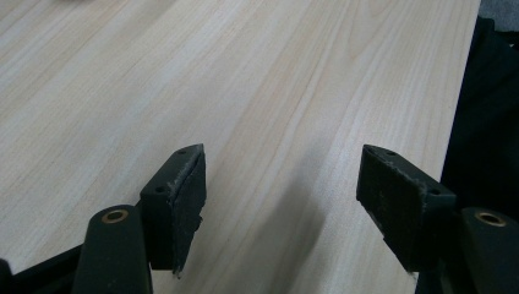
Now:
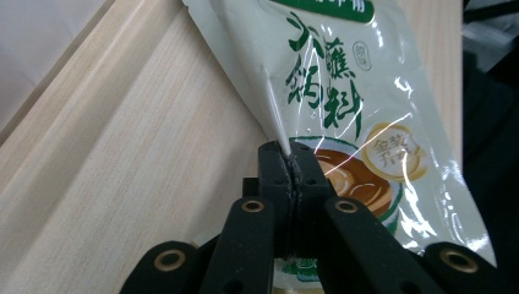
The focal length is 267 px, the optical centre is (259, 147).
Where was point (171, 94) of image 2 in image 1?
out of view
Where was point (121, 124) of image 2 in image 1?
out of view
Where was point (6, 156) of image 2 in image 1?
out of view
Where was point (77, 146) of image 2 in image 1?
out of view
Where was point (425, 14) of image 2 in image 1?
out of view
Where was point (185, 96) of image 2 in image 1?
out of view
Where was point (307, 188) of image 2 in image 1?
on the gripper
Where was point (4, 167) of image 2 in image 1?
out of view
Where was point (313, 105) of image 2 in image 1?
out of view
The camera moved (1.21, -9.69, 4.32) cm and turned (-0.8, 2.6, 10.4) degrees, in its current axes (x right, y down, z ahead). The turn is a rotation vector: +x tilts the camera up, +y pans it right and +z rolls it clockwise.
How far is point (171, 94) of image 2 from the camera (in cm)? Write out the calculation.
Match in image 1: out of view, so can't triangulate
Estimated depth ≈ 12.2 cm
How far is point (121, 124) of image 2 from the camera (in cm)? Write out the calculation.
Match in image 1: out of view, so can't triangulate
Estimated depth ≈ 11.4 cm
